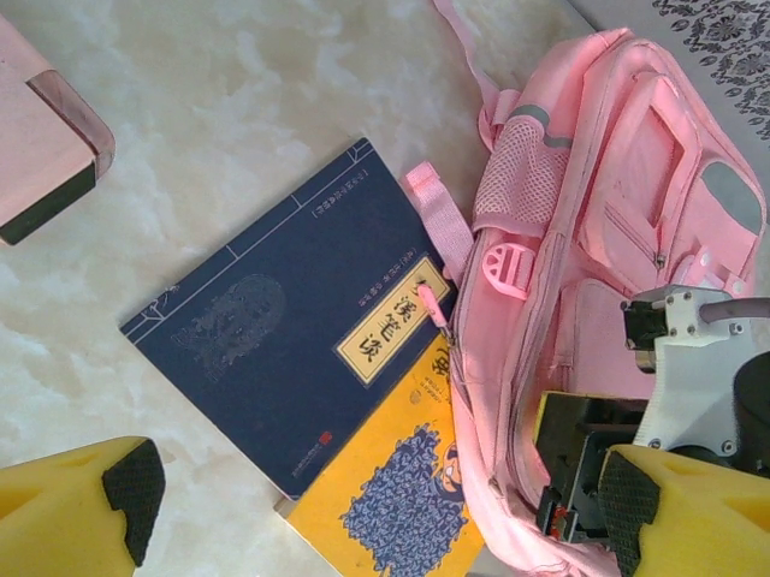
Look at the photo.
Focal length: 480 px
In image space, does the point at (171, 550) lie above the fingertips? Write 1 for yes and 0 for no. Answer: 0
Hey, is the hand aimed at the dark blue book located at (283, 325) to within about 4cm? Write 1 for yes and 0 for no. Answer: 0
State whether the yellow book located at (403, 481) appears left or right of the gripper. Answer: right
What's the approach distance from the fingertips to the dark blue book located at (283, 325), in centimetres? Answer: 16.3cm
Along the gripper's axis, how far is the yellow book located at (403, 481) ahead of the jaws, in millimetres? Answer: 148mm
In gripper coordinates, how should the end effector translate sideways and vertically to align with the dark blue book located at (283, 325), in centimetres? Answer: left 5.5cm and down 6.2cm
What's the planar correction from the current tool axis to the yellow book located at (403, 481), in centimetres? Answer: right 1.5cm and down 16.8cm
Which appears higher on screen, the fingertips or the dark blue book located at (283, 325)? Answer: the dark blue book located at (283, 325)
